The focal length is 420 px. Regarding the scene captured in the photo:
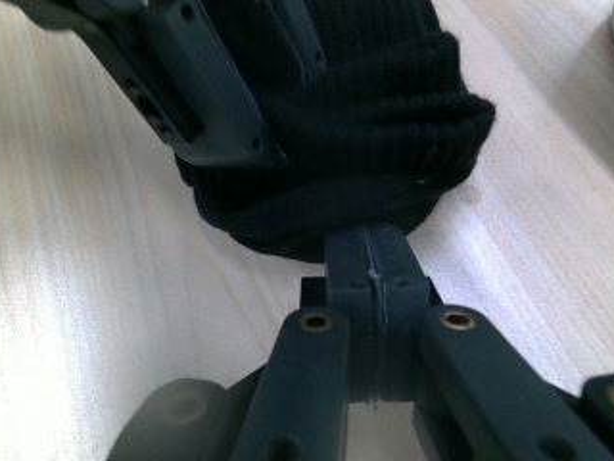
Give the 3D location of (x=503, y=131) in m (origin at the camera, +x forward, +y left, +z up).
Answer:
(0.124, -0.060, 0.030)

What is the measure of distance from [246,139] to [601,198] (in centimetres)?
9.8

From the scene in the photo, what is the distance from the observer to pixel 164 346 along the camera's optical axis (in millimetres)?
114

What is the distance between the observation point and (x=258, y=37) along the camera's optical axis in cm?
9.2

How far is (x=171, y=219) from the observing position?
0.128m

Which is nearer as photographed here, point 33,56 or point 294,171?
point 294,171

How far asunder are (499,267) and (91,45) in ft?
0.342

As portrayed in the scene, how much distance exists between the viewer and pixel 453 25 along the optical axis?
142mm

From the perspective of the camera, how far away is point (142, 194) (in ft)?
0.437

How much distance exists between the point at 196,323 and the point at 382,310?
6.7 cm

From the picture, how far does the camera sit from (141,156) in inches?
5.47

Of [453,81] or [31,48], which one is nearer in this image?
[453,81]

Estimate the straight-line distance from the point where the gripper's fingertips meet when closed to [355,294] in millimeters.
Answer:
49

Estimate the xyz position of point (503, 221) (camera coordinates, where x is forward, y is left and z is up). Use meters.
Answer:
(0.113, -0.055, 0.002)

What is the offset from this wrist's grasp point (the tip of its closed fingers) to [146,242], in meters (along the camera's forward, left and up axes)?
(0.015, 0.061, 0.003)

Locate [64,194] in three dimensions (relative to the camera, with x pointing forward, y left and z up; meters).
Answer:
(0.137, 0.078, 0.011)

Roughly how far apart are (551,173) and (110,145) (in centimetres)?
13.9

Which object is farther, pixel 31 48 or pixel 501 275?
pixel 31 48

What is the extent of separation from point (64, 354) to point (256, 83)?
0.090 m

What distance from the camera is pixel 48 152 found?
145 millimetres

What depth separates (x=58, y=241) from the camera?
13.1 centimetres

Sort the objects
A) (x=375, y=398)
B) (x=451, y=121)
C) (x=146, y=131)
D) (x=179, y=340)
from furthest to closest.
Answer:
1. (x=146, y=131)
2. (x=179, y=340)
3. (x=451, y=121)
4. (x=375, y=398)

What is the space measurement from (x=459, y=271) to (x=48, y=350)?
115 mm

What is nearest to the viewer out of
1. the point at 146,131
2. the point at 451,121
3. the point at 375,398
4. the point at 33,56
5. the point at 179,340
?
the point at 375,398

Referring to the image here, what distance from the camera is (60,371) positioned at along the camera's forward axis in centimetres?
11.5

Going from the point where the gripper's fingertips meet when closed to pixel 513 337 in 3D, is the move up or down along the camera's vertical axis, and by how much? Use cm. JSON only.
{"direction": "down", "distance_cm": 2.0}

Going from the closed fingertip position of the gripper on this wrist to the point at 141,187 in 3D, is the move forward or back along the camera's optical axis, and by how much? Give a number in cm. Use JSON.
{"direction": "forward", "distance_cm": 2.3}
